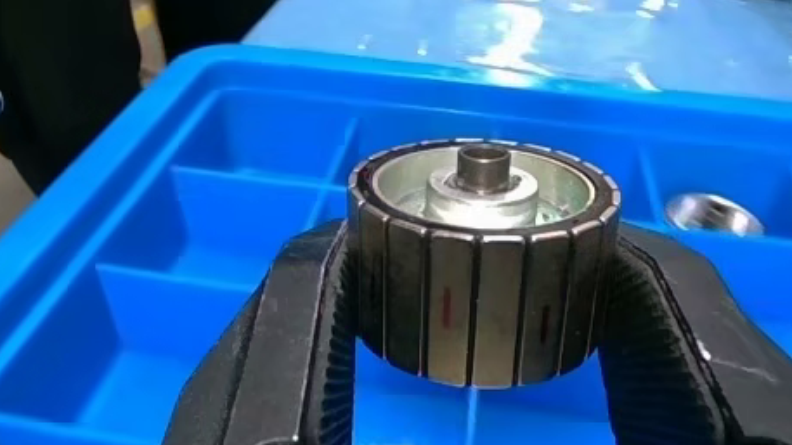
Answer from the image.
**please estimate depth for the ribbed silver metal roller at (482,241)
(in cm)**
That's 7.7 centimetres.

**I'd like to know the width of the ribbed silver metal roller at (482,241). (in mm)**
About 31 millimetres across.

